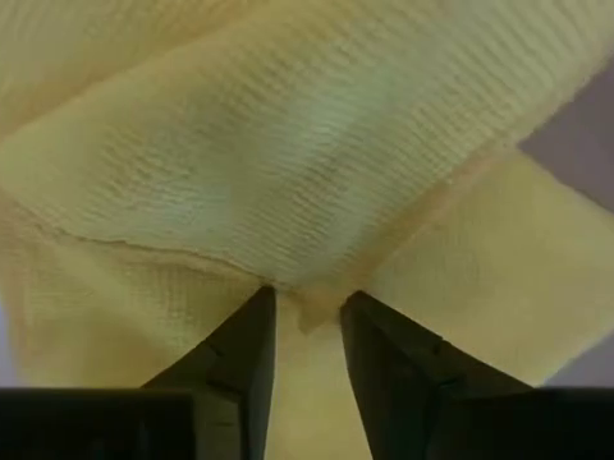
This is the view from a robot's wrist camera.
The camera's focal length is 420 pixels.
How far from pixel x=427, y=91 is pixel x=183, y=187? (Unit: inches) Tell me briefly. Taking depth into account, pixel x=183, y=187 and pixel x=427, y=91 are 2.2 inches apart.
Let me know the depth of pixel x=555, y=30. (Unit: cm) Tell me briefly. Measured from the camera, pixel x=555, y=30 is 8.8 centimeters away.
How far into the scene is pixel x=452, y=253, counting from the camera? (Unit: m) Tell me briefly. From the lens, pixel x=452, y=253 is about 0.111 meters away.
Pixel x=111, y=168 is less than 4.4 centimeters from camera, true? no
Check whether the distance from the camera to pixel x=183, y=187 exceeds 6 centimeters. yes
